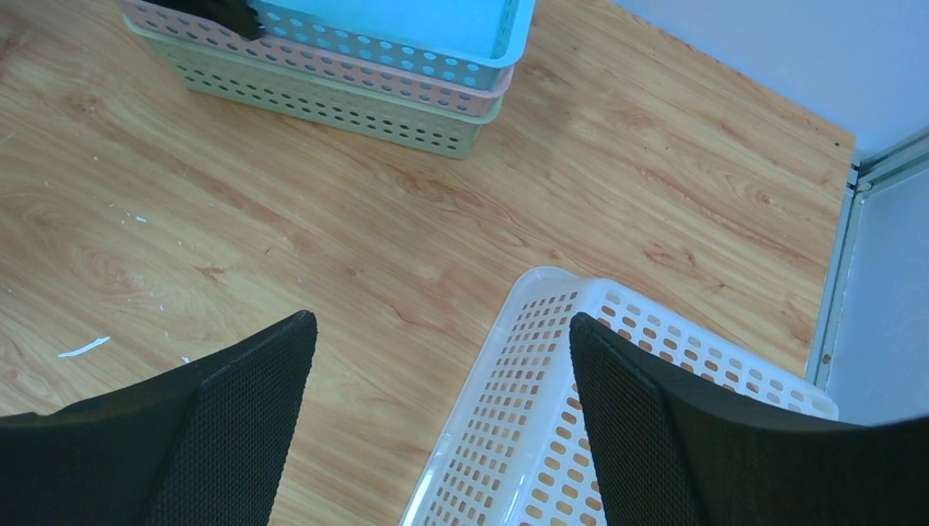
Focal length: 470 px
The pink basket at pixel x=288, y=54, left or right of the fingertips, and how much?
Left 11.8 cm.
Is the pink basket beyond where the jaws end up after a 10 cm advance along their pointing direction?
Yep.
